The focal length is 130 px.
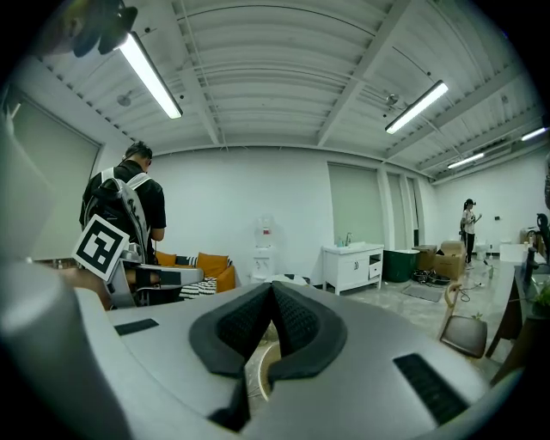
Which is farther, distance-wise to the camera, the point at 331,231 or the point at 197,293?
the point at 331,231

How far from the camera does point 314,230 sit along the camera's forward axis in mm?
2145

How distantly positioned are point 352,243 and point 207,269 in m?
2.554

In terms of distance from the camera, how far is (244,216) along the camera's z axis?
6.791 feet

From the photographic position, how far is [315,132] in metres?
2.048

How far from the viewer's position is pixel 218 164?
84.20 inches

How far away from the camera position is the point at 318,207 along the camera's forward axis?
2.202m

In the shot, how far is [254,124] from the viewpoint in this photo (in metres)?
1.846

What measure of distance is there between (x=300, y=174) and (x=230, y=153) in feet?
4.379

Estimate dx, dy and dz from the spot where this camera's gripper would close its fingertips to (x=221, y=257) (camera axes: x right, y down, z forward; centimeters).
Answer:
(-79.8, 57.0, 173.7)

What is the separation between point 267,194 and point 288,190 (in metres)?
0.364

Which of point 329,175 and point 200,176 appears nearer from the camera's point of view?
point 200,176

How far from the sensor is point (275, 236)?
2.075 meters

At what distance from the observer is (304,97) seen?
1.350 meters

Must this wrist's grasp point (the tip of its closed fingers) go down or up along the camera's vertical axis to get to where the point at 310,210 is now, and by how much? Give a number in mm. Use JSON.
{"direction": "up", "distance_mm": 165}

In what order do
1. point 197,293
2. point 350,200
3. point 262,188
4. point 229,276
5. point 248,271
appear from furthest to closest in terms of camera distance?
point 350,200
point 262,188
point 248,271
point 229,276
point 197,293

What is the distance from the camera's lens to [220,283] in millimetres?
1362

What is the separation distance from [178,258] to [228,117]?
94.84 inches

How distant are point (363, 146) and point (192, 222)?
3703 millimetres

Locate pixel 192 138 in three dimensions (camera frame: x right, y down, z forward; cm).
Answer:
(-150.8, -144.7, 195.9)

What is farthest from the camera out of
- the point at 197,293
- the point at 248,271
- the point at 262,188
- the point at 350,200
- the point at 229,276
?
the point at 350,200

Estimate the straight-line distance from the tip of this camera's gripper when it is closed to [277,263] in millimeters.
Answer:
2044

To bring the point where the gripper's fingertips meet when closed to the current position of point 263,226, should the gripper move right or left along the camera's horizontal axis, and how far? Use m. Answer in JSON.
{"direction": "left", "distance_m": 0.145}

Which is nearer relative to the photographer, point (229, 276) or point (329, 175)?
point (229, 276)

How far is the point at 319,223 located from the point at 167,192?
2.841 meters

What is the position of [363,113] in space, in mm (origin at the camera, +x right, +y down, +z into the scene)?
(1374, -1602, 1440)

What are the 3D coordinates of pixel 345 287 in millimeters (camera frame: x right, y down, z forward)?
(1062, 1052, 1633)
